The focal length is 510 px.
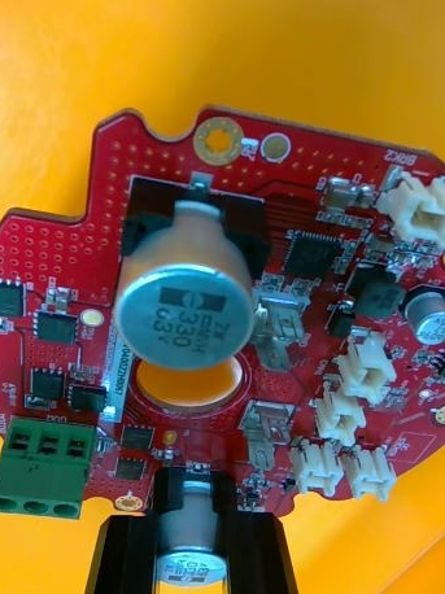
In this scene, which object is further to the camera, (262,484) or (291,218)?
(262,484)

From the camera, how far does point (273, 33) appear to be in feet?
0.309

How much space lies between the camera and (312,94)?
101 mm

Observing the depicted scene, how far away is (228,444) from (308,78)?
76 millimetres

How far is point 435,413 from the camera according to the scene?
108 mm

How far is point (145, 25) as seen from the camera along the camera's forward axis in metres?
0.089

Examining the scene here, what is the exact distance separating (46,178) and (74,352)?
34mm

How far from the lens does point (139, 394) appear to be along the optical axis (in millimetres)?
99

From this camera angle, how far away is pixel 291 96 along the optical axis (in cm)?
10.0

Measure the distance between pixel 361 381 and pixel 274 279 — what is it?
0.026 metres

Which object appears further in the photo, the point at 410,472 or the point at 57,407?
the point at 410,472

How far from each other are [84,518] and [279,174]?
109mm

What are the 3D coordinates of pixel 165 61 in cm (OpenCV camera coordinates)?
(-1.0, -4.3, 9.2)

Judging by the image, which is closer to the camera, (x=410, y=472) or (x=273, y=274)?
(x=273, y=274)

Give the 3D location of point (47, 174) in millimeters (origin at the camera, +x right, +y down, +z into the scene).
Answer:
(-34, -24, 96)

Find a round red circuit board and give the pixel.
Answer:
[249, 305]

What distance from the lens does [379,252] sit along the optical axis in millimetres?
86

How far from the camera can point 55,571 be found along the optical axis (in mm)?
145
